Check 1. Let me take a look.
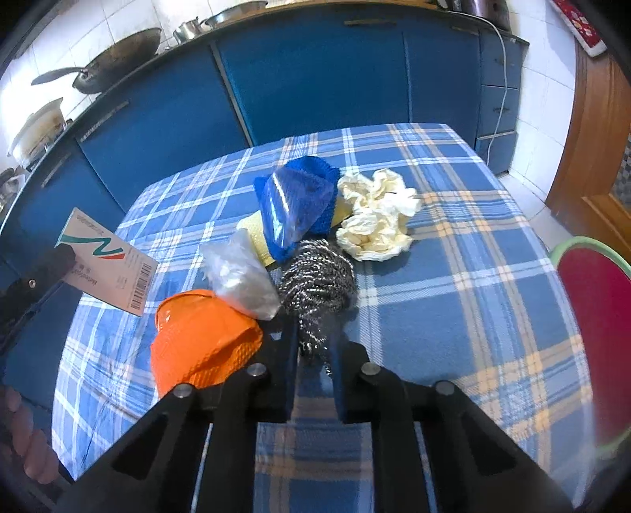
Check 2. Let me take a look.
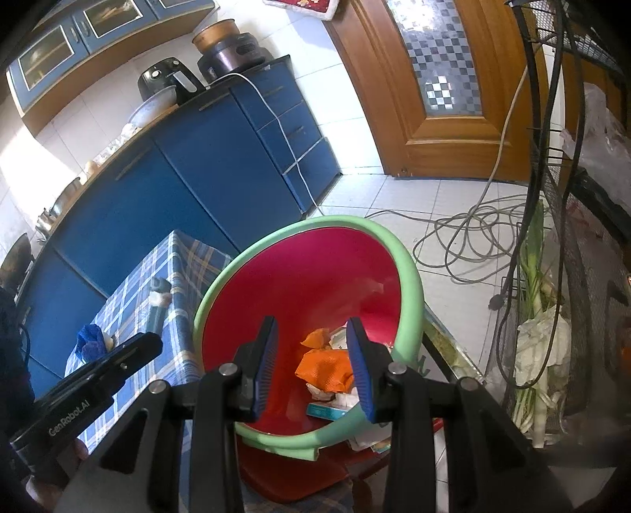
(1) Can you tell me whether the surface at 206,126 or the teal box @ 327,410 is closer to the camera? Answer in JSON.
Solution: {"result": "teal box @ 327,410"}
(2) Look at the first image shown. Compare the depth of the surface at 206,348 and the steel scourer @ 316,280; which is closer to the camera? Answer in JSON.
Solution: {"result": "surface at 206,348"}
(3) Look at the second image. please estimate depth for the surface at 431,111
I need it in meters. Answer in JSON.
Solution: {"result_m": 0.776}
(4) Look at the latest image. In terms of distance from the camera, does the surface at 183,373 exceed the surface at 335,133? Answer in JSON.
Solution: {"result": false}
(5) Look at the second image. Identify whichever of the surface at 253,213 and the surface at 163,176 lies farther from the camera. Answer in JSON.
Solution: {"result": "surface at 253,213"}
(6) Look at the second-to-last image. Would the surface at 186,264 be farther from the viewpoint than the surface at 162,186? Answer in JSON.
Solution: {"result": false}
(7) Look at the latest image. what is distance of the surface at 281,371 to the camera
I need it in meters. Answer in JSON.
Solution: {"result_m": 0.364}
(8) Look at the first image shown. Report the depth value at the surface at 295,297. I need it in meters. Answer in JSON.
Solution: {"result_m": 0.131}
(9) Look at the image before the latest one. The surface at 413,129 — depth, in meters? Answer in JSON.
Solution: {"result_m": 0.286}
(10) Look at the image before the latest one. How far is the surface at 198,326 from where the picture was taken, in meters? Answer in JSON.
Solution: {"result_m": 0.123}
